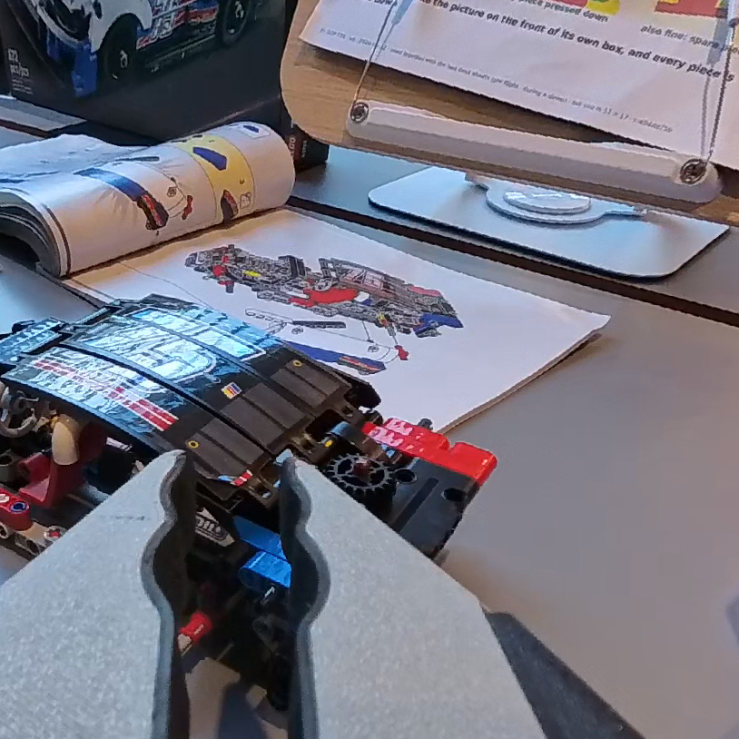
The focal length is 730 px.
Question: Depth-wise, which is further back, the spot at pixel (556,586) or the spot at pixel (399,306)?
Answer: the spot at pixel (399,306)

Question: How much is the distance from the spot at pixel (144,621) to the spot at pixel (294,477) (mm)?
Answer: roughly 45 mm

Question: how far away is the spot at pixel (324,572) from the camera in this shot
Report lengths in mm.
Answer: roughly 99 mm

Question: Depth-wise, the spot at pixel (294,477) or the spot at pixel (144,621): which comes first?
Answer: the spot at pixel (144,621)

